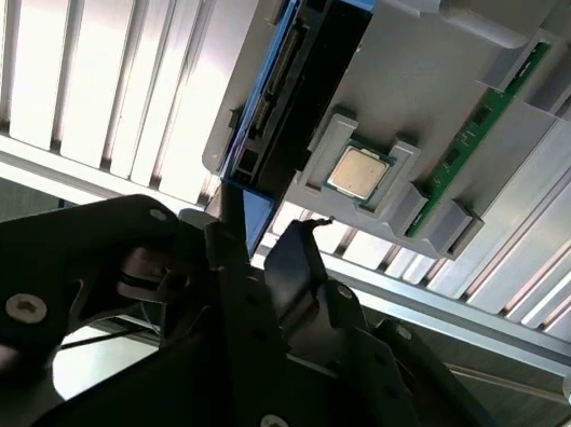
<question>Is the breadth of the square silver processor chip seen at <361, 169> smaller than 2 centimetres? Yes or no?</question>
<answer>No</answer>
